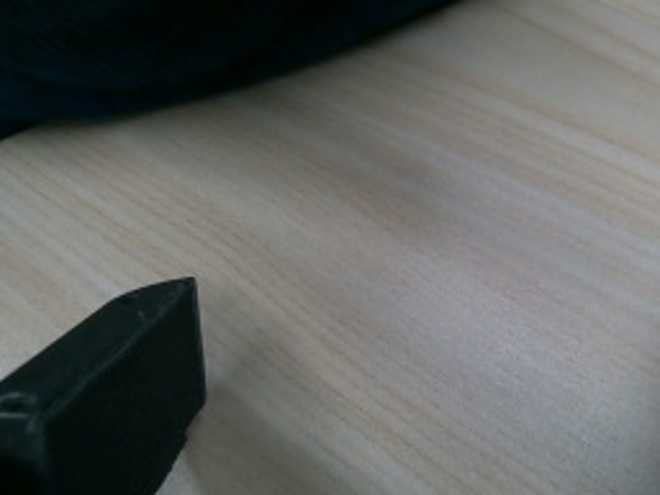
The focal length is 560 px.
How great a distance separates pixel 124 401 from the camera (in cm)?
6.4

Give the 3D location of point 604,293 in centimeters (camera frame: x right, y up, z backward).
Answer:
(5.4, -0.9, -10.3)

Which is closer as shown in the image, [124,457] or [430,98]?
[124,457]

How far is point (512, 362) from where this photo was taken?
99 millimetres

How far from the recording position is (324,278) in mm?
111

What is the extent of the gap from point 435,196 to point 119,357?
0.243 feet

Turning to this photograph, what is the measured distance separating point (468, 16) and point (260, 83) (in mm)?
56

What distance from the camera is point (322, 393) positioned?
10.1 centimetres

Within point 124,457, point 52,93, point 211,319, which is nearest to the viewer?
point 124,457

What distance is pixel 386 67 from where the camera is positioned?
136 mm

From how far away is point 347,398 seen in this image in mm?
100

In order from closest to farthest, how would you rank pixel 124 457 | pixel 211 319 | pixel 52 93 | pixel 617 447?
pixel 124 457 < pixel 617 447 < pixel 211 319 < pixel 52 93

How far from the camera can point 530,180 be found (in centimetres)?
11.6

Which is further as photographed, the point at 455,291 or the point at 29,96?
the point at 29,96

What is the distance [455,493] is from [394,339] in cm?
2.9

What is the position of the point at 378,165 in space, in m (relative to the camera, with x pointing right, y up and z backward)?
(0.011, 0.018, -0.123)

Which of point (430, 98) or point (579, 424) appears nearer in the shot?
point (579, 424)

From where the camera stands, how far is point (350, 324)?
0.106m

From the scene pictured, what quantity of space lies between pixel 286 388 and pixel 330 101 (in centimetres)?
6.8

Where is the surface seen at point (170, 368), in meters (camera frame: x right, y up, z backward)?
(-0.020, -0.015, -0.073)

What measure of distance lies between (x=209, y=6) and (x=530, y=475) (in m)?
0.111

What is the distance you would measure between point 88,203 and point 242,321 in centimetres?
4.5

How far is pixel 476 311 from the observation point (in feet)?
0.342
